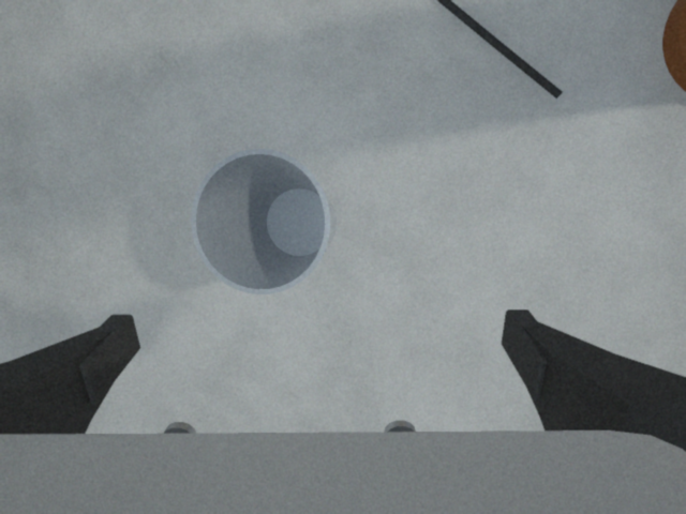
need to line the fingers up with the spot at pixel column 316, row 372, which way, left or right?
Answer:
Left.
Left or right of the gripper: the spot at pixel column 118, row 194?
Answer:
Left.
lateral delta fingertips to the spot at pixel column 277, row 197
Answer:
Left by 46 mm.
